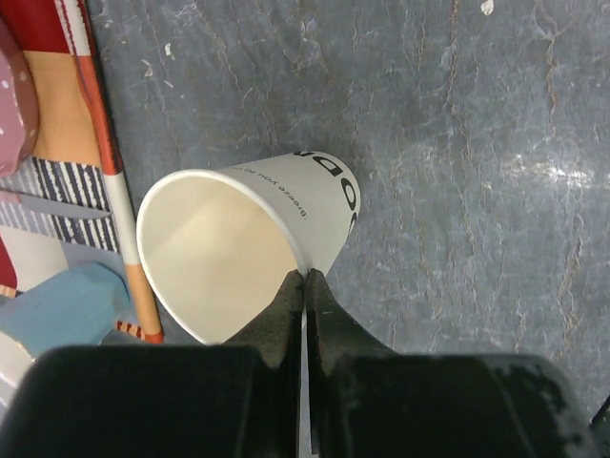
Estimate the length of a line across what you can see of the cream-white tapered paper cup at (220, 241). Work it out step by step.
Physical size: about 13.1 cm
Edges: (152, 287), (342, 161)
Size in the image = sqrt((342 - 152)^2 + (287 - 161)^2) = 228 px
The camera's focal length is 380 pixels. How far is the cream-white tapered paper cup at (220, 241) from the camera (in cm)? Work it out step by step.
Distance = focal length * physical size / size in the image = 380 * 13.1 / 228 = 21.8 cm
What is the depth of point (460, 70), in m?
0.208
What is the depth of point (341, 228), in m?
0.195
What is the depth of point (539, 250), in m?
0.241
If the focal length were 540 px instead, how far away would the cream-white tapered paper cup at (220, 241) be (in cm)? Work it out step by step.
Distance = focal length * physical size / size in the image = 540 * 13.1 / 228 = 31.0 cm
